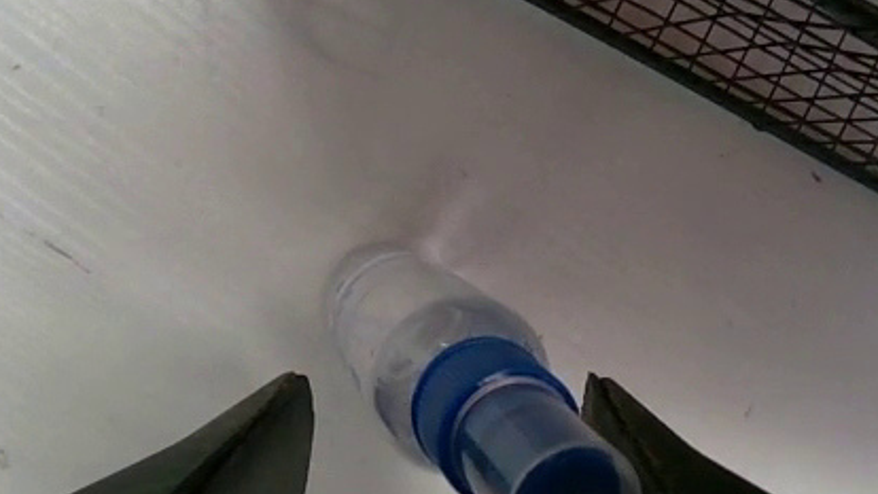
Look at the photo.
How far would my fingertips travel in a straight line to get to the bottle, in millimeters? Roughly 27 millimeters.
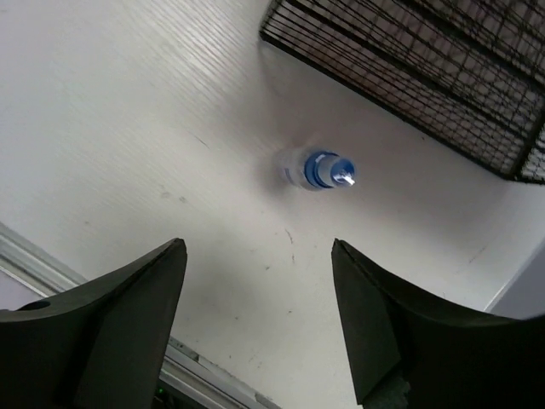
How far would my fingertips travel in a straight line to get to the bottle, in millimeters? Roughly 76 millimeters.
